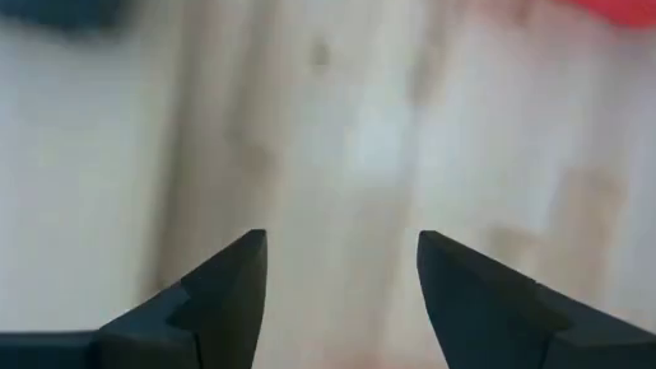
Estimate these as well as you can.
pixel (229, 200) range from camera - 0.32 m
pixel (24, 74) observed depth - 0.26 m
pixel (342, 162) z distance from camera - 0.32 m
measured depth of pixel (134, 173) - 0.27 m
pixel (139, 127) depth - 0.27 m
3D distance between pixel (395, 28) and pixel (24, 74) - 0.26 m
